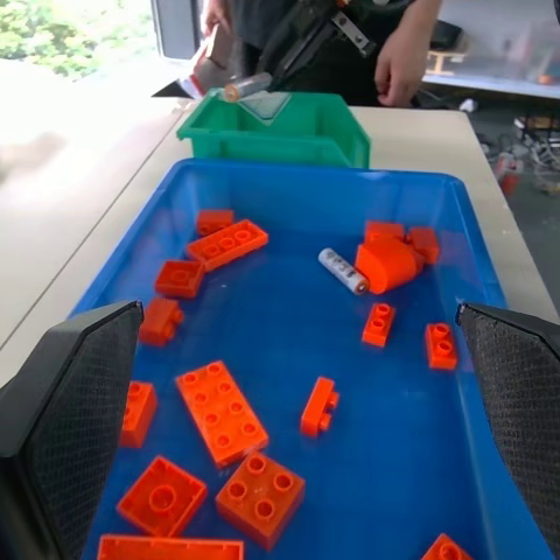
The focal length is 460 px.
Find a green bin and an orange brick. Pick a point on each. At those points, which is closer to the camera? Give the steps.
Green bin: at (314, 116), depth ≈ 49.5 cm
Orange brick: at (260, 498), depth ≈ 20.5 cm
Depths: 20.5 < 49.5
Closer to the camera: orange brick
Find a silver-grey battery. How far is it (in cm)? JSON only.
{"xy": [345, 273], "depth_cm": 33.8}
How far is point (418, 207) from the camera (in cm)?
36.8
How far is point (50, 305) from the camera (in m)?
0.342
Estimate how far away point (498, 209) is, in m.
0.419
